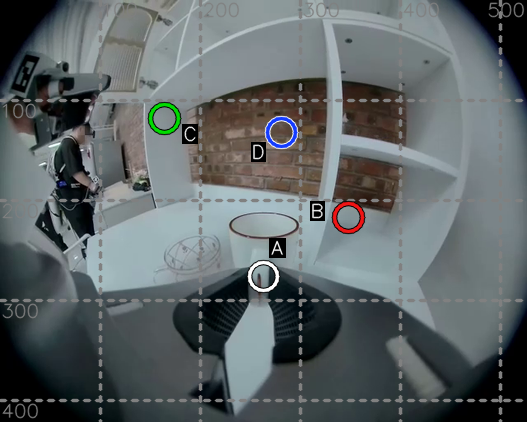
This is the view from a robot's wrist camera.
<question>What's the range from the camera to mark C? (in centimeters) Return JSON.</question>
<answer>{"value_cm": 44.0}</answer>
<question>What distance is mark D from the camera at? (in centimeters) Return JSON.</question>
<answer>{"value_cm": 46.4}</answer>
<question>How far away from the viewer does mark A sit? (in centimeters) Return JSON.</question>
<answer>{"value_cm": 9.8}</answer>
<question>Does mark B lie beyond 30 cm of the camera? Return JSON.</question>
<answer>{"value": true}</answer>
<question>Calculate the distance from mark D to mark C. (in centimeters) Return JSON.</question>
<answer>{"value_cm": 57.4}</answer>
